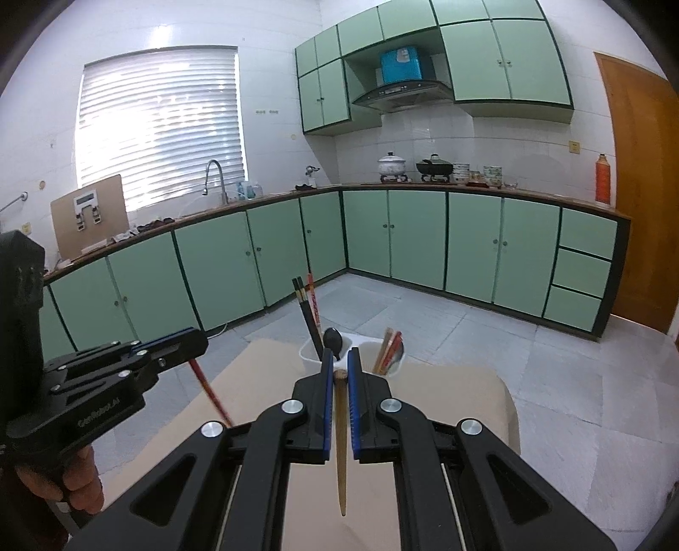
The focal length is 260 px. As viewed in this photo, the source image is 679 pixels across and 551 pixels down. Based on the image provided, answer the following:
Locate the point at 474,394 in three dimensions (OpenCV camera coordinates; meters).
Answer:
(0.237, 0.186, 0.388)

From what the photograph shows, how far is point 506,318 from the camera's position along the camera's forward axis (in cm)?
140.5

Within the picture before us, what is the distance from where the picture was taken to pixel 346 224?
2.148 m

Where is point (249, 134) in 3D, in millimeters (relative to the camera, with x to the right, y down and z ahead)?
(-767, -1324, 1852)

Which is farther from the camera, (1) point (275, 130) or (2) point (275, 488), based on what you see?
(1) point (275, 130)

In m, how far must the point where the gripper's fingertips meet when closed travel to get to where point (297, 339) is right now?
1.385

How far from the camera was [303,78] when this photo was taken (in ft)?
6.213

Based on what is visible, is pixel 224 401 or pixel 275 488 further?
pixel 224 401

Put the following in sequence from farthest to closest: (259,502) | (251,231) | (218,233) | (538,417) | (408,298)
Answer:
1. (408,298)
2. (251,231)
3. (218,233)
4. (538,417)
5. (259,502)

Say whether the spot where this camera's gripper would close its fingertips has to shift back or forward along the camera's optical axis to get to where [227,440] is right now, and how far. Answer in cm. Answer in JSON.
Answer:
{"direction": "back", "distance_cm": 6.3}

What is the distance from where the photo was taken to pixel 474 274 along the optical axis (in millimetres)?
1505

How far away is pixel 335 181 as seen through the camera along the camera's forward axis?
8.720 feet

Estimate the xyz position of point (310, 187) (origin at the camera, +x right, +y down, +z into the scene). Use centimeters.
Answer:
(-23.7, -81.5, 197.2)

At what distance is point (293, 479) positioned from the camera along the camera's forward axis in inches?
11.31

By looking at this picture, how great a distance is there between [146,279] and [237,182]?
44.87 inches

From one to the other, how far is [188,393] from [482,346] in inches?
60.26

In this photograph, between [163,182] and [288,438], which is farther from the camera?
[163,182]

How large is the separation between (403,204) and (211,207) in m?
1.455

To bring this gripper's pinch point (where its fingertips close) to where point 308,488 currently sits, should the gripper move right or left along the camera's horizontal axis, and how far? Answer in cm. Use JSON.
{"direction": "left", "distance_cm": 4.3}

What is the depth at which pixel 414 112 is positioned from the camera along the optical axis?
1805 mm

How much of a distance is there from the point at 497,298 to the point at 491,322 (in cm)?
16.8

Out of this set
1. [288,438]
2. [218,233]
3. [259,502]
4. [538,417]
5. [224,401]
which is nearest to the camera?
[259,502]

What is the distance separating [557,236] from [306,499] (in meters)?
1.545

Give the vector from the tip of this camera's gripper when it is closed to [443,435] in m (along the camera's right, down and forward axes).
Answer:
(0.033, 0.011, -0.059)

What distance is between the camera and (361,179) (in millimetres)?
2498

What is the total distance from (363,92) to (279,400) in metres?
2.380

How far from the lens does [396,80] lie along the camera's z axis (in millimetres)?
1500
